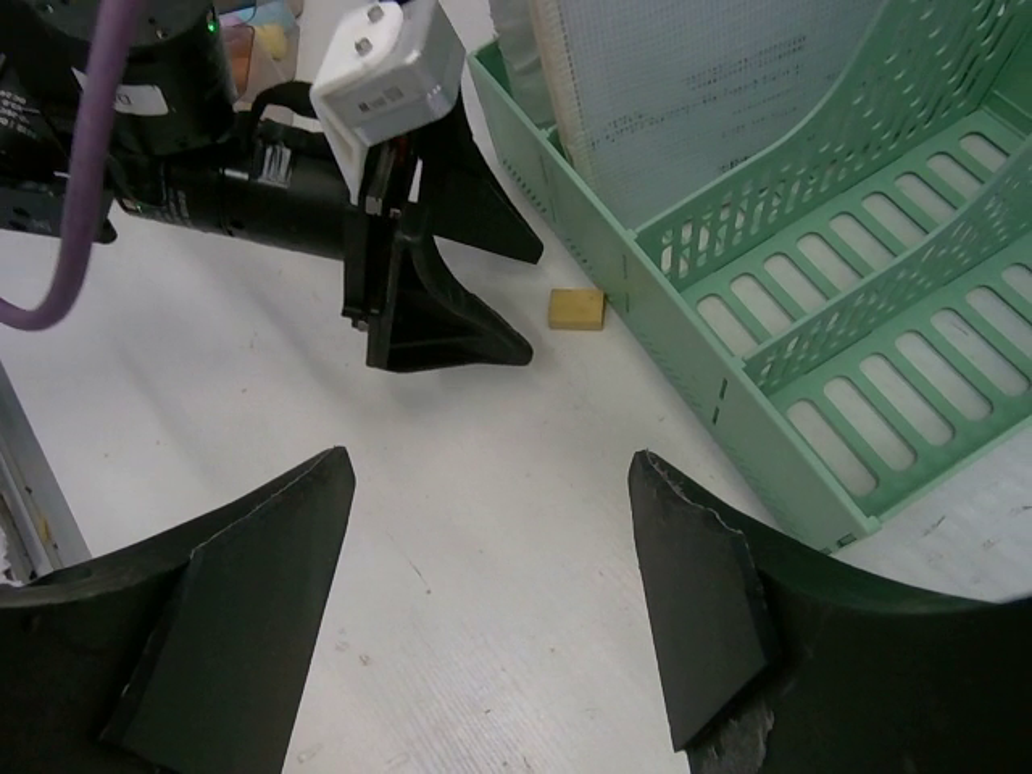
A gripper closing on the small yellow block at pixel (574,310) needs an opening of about 3 cm.
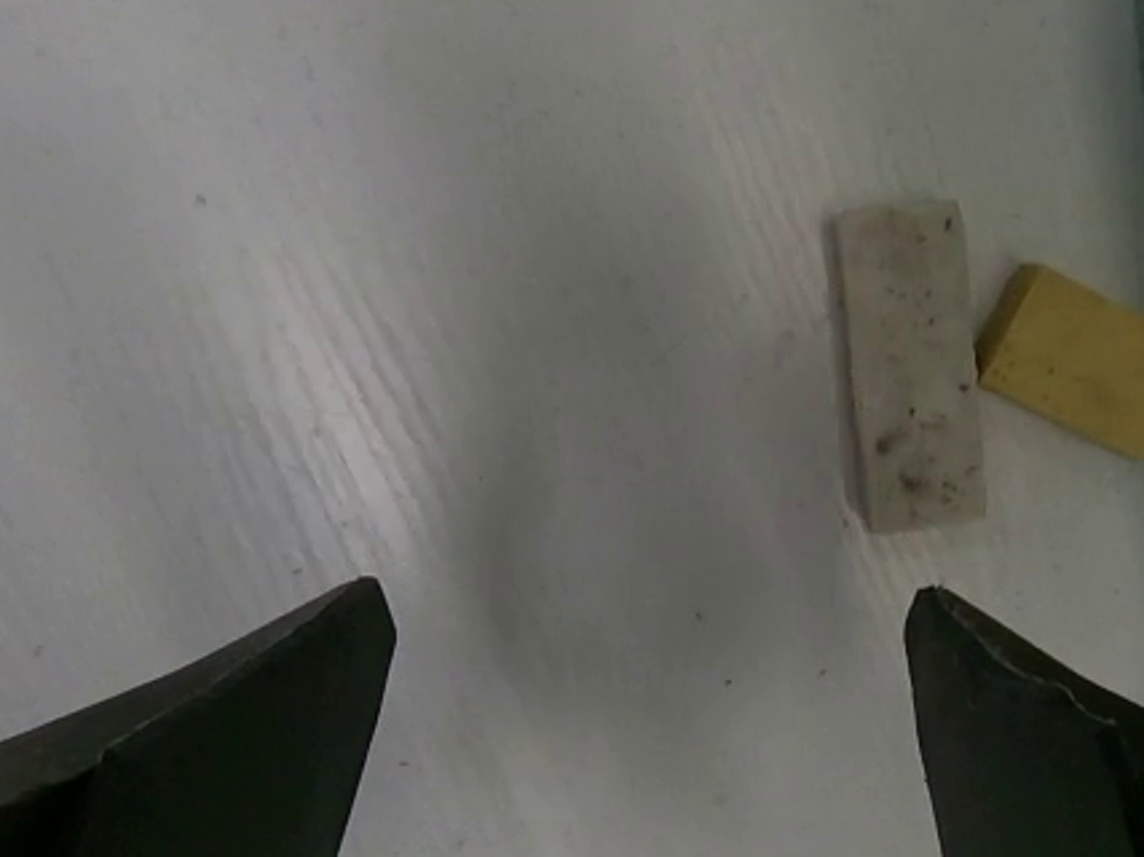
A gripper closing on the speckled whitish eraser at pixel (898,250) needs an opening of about 2 cm.
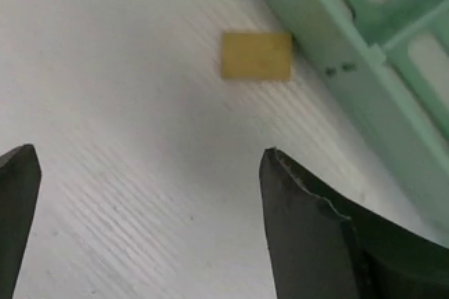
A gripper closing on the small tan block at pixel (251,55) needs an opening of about 2 cm.
